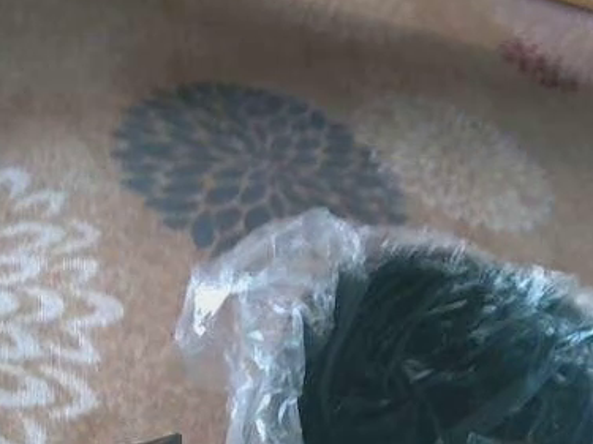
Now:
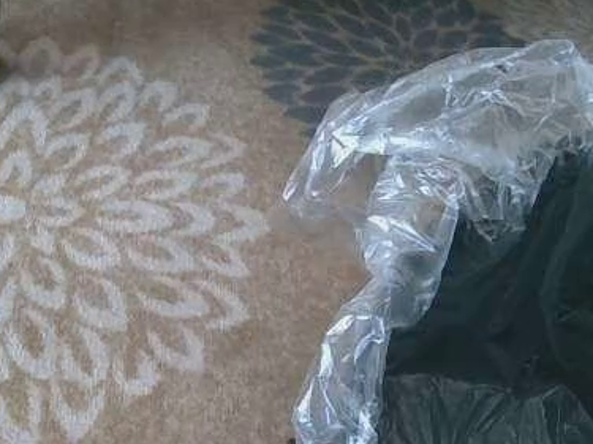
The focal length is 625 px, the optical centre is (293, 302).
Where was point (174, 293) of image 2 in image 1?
[15, 381]
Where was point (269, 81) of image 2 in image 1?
[128, 173]
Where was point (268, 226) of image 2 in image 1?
[122, 311]
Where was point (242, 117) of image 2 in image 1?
[99, 206]
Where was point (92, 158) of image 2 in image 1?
out of view
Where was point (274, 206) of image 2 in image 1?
[129, 292]
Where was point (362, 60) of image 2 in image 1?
[221, 158]
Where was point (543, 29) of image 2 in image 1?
[387, 139]
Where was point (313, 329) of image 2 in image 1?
[168, 414]
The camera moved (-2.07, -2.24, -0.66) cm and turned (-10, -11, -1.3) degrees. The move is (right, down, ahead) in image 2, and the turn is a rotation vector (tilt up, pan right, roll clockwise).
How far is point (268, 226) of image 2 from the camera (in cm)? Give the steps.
In image 1: (122, 311)
Lens distortion: small
With the camera's turn undone = (122, 311) rotated by (10, 11, 1.3) degrees = (246, 200)
Shift in y = 200 - 226 = -26 px
Pixels from centre = 200 - 302 = -102 px
Depth = (focal length * move down - pixels from centre * move ahead) / shift = (625 * (-2.24) - (-102) * (-0.66)) / (-26) = (-1400 - 67.32) / (-26) = -1467.32 / (-26) = 56.4 cm
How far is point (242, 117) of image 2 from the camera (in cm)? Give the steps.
In image 1: (99, 206)
Lens distortion: small
With the camera's turn undone = (99, 206) rotated by (10, 11, 1.3) degrees = (223, 93)
Shift in y = 93 - 117 = -24 px
Pixels from centre = 93 - 302 = -209 px
Depth = (focal length * move down - pixels from centre * move ahead) / shift = (625 * (-2.24) - (-209) * (-0.66)) / (-24) = (-1400 - 137.94) / (-24) = -1537.94 / (-24) = 64.1 cm
